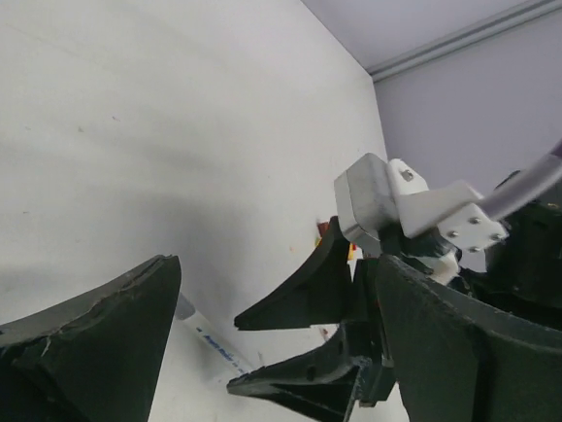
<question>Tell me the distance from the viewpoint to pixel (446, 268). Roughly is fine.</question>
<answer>About 16 cm from the camera.</answer>
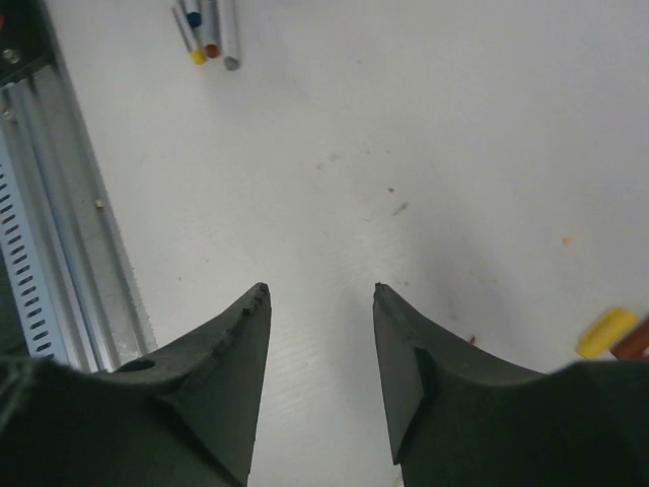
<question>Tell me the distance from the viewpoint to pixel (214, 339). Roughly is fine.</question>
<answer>About 9 cm from the camera.</answer>
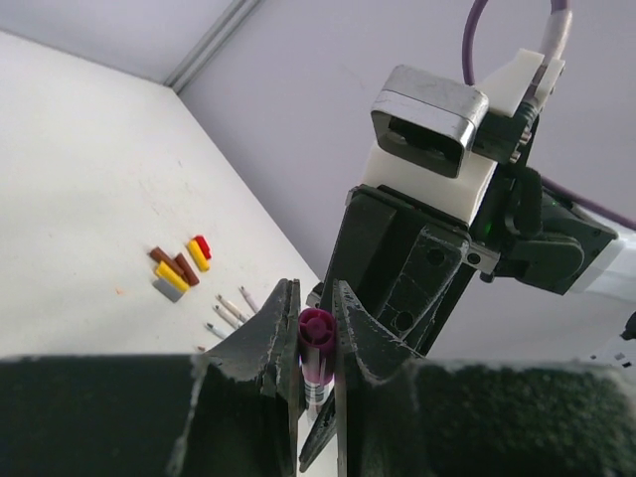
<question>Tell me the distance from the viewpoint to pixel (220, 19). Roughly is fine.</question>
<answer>About 75 cm from the camera.</answer>
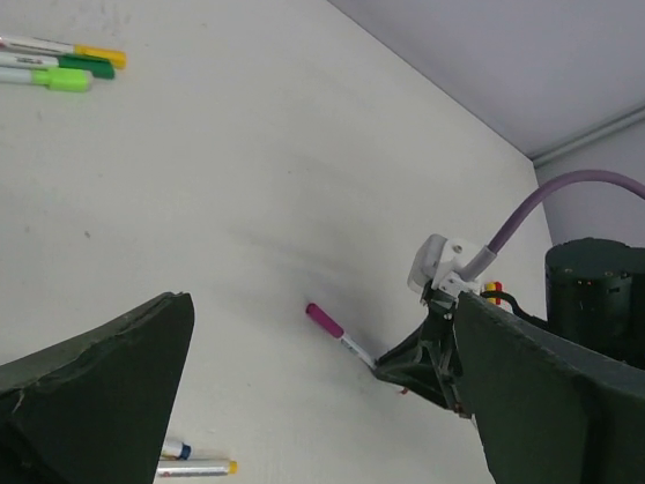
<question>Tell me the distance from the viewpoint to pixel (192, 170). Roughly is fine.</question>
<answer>About 38 cm from the camera.</answer>
